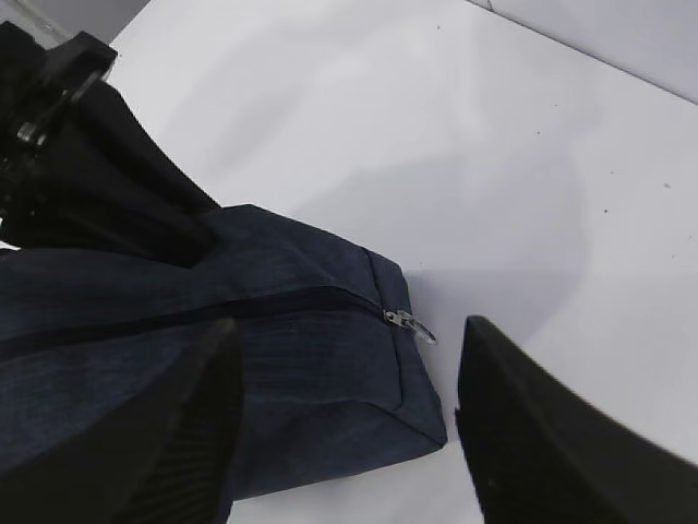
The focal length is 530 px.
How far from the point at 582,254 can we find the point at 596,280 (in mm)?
18

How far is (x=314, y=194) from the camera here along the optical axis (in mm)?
462

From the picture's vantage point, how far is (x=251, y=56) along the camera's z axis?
58.5 cm

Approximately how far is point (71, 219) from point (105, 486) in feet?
0.575

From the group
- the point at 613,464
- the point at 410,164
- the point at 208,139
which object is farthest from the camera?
the point at 208,139

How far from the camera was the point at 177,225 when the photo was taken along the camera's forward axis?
0.226 meters

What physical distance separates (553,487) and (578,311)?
282mm

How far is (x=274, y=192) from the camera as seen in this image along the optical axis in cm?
48.6

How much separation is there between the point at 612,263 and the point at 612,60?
0.484 ft

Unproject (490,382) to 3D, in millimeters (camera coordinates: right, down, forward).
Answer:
(25, 25, 96)

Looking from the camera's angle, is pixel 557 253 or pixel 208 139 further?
pixel 208 139

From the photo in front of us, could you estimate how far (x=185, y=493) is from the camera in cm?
8.3

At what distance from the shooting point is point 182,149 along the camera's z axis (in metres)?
0.575

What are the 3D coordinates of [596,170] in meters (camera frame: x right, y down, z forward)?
(0.162, -0.047, 0.356)

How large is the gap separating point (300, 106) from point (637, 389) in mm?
368

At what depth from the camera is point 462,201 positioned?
1.292ft

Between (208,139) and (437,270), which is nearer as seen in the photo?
(437,270)

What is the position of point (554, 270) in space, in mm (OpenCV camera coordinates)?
(130, 18, 344)

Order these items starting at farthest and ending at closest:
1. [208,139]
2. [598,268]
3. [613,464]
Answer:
1. [208,139]
2. [598,268]
3. [613,464]

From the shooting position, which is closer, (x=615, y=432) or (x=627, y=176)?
(x=615, y=432)

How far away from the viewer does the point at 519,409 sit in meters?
0.083

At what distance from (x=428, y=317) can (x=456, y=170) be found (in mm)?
115

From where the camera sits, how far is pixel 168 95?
62.9cm
